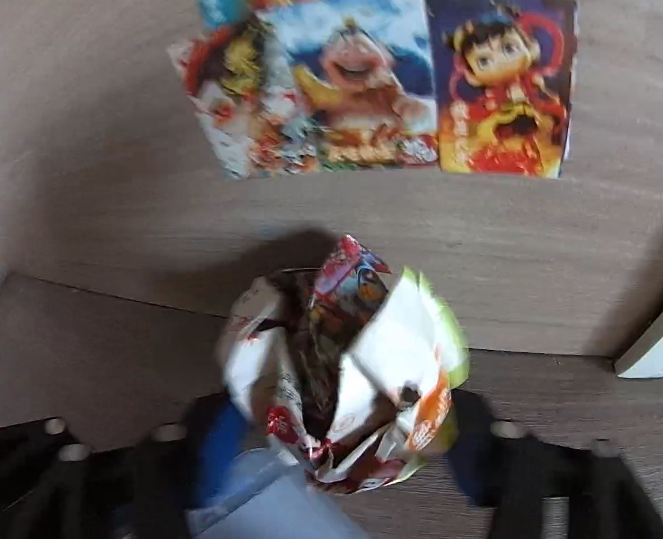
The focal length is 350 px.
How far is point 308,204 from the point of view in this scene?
92mm

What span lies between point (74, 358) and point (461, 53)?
0.773ft

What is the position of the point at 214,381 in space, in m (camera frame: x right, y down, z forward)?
(-0.052, 0.049, 0.140)

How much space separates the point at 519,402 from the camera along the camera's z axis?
4.27 inches

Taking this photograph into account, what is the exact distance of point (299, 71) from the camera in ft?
0.205

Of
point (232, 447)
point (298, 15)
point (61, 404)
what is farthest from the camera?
point (61, 404)

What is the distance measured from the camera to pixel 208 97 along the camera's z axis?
72mm

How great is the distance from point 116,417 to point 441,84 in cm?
18.5

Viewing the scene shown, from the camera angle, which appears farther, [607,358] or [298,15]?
[607,358]

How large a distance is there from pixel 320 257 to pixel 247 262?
0.095ft

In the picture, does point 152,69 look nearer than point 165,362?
Yes

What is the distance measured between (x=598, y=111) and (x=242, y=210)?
0.316 feet

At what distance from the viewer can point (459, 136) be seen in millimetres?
65

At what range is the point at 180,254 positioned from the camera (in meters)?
0.129

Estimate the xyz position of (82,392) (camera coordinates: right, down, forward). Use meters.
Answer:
(-0.141, 0.068, 0.148)

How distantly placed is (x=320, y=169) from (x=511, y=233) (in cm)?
5.1

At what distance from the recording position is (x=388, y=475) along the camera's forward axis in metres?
0.071

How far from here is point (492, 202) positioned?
7.5 cm

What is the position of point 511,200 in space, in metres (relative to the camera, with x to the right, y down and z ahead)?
(0.042, -0.017, 0.072)

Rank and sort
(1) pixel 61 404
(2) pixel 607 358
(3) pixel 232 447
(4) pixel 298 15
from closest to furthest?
(4) pixel 298 15
(3) pixel 232 447
(2) pixel 607 358
(1) pixel 61 404

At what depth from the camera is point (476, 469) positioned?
68mm

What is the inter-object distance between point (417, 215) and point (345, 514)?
0.326 ft

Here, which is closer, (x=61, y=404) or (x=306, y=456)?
(x=306, y=456)
